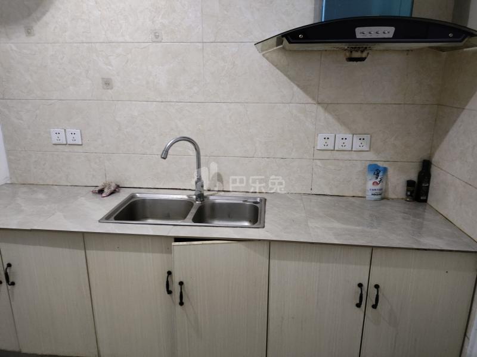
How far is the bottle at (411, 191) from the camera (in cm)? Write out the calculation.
Edges: (411, 179), (409, 201)
Physical span ≈ 11.7 cm
Span in pixels = √((411 - 409)² + (201 - 179)²) = 22 px
Focal length ≈ 340 px
Depth = focal length · physical span / span in pixels = 340 · 11.7 / 22 = 180.8 cm
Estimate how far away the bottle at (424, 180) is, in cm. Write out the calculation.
Edges: (426, 159), (421, 202)
Physical span ≈ 23.0 cm
Span in pixels = √((426 - 421)² + (202 - 159)²) = 43 px
Depth = focal length · physical span / span in pixels = 340 · 23.0 / 43 = 181.9 cm
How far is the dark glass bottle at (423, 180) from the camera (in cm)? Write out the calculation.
Edges: (426, 159), (420, 202)
Physical span ≈ 23.2 cm
Span in pixels = √((426 - 420)² + (202 - 159)²) = 43 px
Depth = focal length · physical span / span in pixels = 340 · 23.2 / 43 = 183.4 cm
